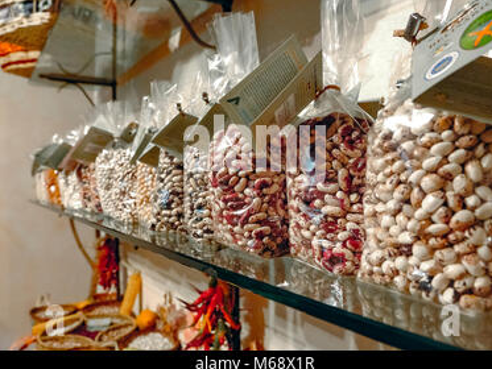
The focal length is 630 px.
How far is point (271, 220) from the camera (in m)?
0.846
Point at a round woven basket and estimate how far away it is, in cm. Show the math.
Position in the image: (46, 318)
Endpoints: (30, 315), (77, 309)
Apparent size = sqrt((77 - 30)^2 + (315 - 309)^2) = 47 px
Physical size ≈ 14.4 cm
Distance from the camera = focal length * physical size / apparent size = 630 * 14.4 / 47 = 193.0 cm
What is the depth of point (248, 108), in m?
0.825
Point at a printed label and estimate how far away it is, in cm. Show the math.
Position in the image: (90, 145)
Endpoints: (74, 160), (108, 132)
Apparent size = sqrt((108 - 74)^2 + (160 - 132)^2) = 44 px
Physical size ≈ 9.4 cm
Distance from the camera = focal length * physical size / apparent size = 630 * 9.4 / 44 = 134.6 cm
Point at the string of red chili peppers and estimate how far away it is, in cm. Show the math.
Position in the image: (211, 316)
Endpoints: (207, 349), (215, 278)
Apparent size = sqrt((215 - 207)^2 + (349 - 278)^2) = 71 px
Physical size ≈ 13.3 cm
Distance from the camera = focal length * physical size / apparent size = 630 * 13.3 / 71 = 118.0 cm
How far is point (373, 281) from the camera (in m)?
0.729
